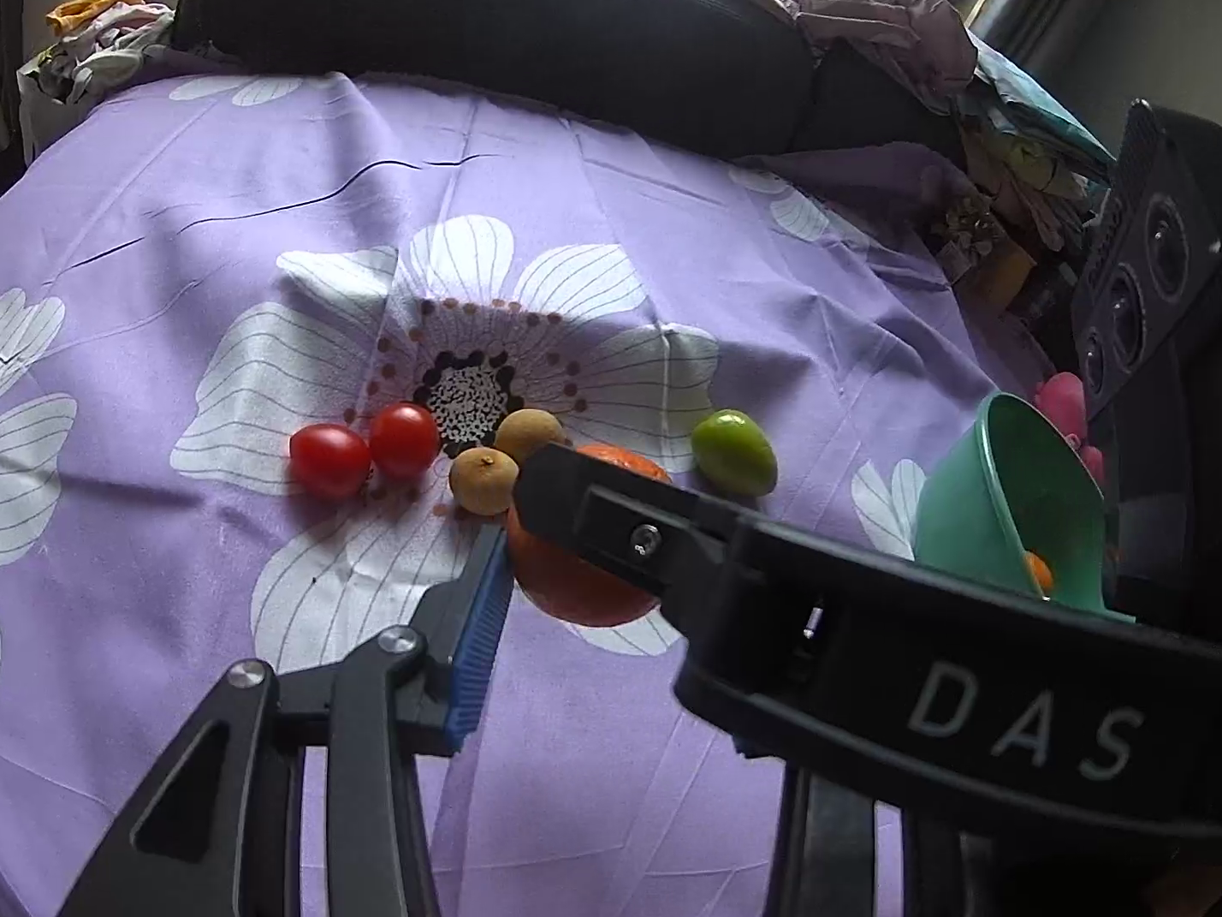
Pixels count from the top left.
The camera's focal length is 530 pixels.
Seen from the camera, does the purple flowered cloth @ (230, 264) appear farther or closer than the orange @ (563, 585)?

farther

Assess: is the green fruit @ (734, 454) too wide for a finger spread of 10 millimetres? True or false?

true

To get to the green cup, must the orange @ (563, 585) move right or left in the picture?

right

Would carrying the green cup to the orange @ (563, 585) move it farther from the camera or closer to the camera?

closer

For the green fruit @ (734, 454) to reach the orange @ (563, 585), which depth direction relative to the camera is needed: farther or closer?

closer

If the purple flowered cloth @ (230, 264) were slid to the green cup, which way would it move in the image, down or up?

down

